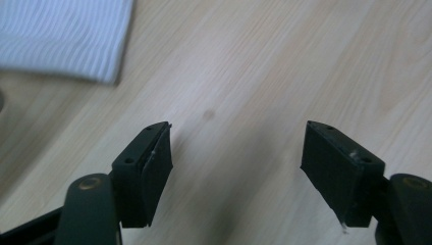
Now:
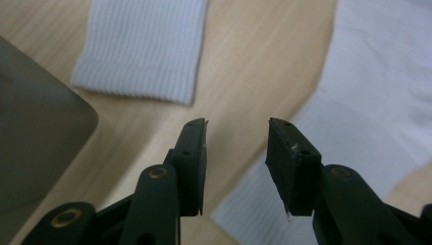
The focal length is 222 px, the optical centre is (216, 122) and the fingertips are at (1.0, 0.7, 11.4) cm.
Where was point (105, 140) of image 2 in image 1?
[13, 123]
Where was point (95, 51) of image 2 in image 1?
[7, 25]
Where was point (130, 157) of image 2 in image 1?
[42, 144]
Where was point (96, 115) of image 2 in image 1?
[3, 96]
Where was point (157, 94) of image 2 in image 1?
[70, 71]
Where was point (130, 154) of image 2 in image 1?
[42, 140]
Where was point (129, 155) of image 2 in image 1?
[41, 141]
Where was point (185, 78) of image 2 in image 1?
[107, 53]
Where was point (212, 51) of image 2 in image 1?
[141, 26]
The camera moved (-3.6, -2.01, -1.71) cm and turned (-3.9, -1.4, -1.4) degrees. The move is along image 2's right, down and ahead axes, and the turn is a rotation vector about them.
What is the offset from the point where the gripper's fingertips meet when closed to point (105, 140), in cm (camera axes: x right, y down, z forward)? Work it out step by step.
Match in image 1: (13, 123)
Lens distortion: small
With the camera's turn undone = (13, 123) rotated by (3.9, 1.4, 1.4) degrees = (22, 103)
Disparity in x = 22 - 105 = -83 px
Pixels from centre = 22 - 216 = -194 px
Depth = (focal length * move right - pixels from centre * move ahead) / disparity = (222 * (-3.6) - (-194) * (-1.71)) / (-83) = (-799.2 - 331.74) / (-83) = -1130.94 / (-83) = 13.6 cm
Right of the camera = (x - centre x) * depth / focal length = (105 - 216) * 13.6 / 222 = -6.8 cm
Down from the camera = (y - centre y) * depth / focal length = (140 - 122) * 13.6 / 222 = 1.1 cm
From the fingertips = (right, down, depth) - fingertips = (-6.8, 1.1, 13.6) - (1.0, 0.7, 11.4) = (-7.8, 0.4, 2.2) cm
Would closing now pinch that exact spot? no
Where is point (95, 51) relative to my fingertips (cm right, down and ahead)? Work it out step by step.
Match in image 1: (7, 25)
Lens distortion: small
With the camera's turn undone = (7, 25) rotated by (3.9, 1.4, 1.4) degrees = (13, 4)
Disparity in x = 13 - 95 = -82 px
Pixels from centre = 13 - 216 = -203 px
Depth = (focal length * move right - pixels from centre * move ahead) / disparity = (222 * (-3.6) - (-203) * (-1.71)) / (-82) = (-799.2 - 347.13) / (-82) = -1146.33 / (-82) = 14.0 cm
Right of the camera = (x - centre x) * depth / focal length = (95 - 216) * 14.0 / 222 = -7.6 cm
Down from the camera = (y - centre y) * depth / focal length = (51 - 122) * 14.0 / 222 = -4.5 cm
From the fingertips = (right, down, depth) - fingertips = (-7.6, -4.5, 14.0) - (1.0, 0.7, 11.4) = (-8.6, -5.2, 2.6) cm
Would closing now pinch that exact spot? no
